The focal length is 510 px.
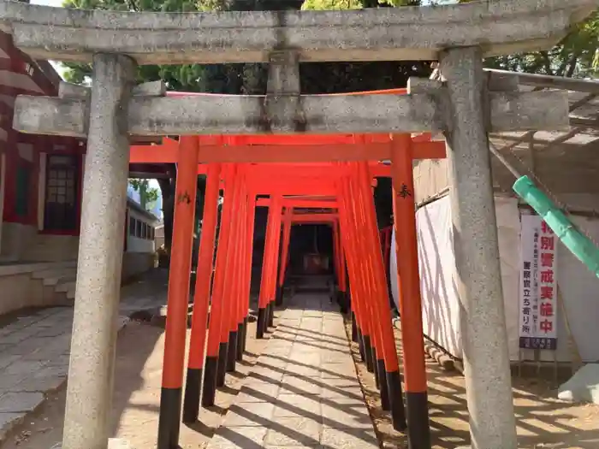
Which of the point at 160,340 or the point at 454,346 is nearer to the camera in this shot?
the point at 454,346

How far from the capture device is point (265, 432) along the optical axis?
4.77 metres

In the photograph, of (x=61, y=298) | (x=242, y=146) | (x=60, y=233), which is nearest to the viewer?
(x=242, y=146)

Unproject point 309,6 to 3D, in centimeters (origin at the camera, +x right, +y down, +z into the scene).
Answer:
(14, -312, 735)

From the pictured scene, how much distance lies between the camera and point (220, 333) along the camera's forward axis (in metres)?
6.25

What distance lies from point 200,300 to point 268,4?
10.7 metres

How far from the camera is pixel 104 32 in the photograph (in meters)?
3.15

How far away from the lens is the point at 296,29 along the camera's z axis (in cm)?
308

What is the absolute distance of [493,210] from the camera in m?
3.04

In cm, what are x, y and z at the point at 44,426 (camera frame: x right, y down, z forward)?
(-266, 211, 536)

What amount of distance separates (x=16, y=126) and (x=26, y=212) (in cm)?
1211

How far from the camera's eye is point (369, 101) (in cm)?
311

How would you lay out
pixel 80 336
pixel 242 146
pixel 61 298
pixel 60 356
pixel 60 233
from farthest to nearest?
pixel 60 233 > pixel 61 298 > pixel 60 356 > pixel 242 146 > pixel 80 336

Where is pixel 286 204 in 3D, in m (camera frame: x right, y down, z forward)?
(-0.30, -0.45, 11.66)

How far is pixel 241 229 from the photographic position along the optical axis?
7.46 m

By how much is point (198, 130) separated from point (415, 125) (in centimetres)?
133

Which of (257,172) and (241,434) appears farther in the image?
(257,172)

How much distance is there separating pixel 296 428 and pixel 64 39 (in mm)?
3810

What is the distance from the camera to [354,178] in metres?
6.81

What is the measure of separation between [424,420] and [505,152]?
4.38m

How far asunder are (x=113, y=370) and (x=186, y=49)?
2024mm

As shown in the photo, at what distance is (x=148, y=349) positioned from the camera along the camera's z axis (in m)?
9.12

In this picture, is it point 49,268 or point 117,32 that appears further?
point 49,268
